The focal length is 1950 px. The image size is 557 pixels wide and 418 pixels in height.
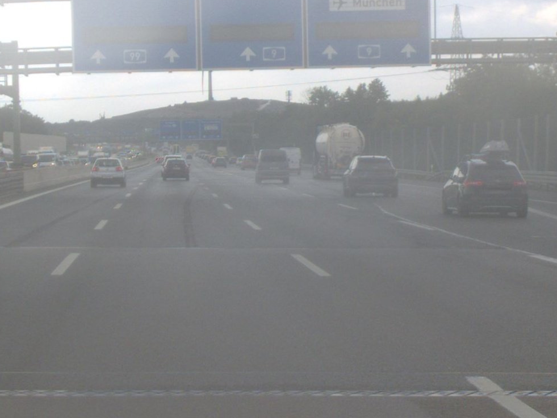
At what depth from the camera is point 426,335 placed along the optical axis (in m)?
16.2

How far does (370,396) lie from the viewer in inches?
474

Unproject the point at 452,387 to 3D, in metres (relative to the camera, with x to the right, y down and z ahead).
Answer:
(1.14, 1.16, 12.80)

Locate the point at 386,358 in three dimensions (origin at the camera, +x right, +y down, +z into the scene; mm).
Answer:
(803, 1095, 14462)

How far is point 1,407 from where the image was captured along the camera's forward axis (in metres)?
11.5

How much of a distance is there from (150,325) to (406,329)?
7.49 feet

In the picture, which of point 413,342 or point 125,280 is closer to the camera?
point 413,342

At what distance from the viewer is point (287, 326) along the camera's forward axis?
55.9 ft

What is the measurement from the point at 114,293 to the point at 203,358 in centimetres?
670

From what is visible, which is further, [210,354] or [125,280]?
[125,280]

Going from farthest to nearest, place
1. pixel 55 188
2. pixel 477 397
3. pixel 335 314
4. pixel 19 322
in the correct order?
pixel 55 188 > pixel 335 314 > pixel 19 322 > pixel 477 397

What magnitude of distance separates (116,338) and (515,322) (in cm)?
383

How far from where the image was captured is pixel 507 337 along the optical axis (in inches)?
638

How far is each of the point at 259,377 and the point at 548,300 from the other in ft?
24.6

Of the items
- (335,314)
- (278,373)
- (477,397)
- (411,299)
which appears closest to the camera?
(477,397)

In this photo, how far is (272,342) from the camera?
604 inches

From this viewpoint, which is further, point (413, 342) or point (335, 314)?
point (335, 314)

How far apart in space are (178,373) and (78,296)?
7287 mm

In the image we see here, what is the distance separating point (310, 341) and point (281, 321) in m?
1.75

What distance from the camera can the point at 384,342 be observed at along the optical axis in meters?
15.6

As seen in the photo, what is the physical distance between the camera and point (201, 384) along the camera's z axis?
1280cm

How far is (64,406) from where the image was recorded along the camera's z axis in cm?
1122

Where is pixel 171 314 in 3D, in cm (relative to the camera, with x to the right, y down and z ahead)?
(-100, 99, 1820)
